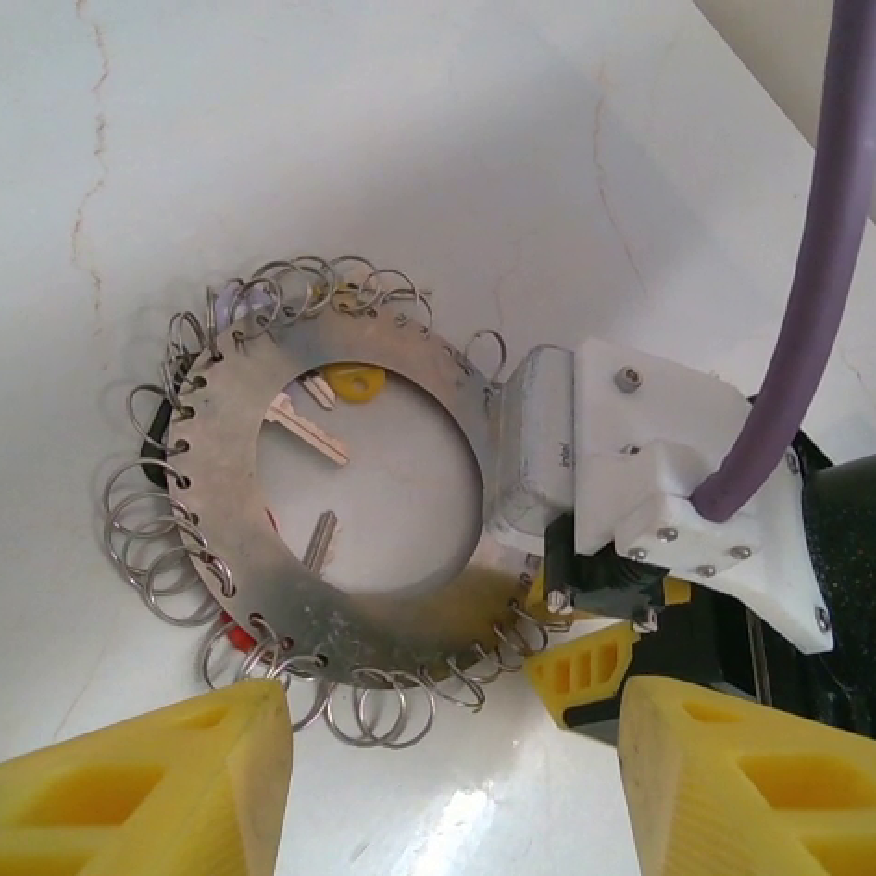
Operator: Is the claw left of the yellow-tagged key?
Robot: no
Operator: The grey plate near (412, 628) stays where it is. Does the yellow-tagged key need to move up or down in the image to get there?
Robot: down
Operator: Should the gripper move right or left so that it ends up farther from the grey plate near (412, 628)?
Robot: right
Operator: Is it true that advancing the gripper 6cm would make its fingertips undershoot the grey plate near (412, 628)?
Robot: yes
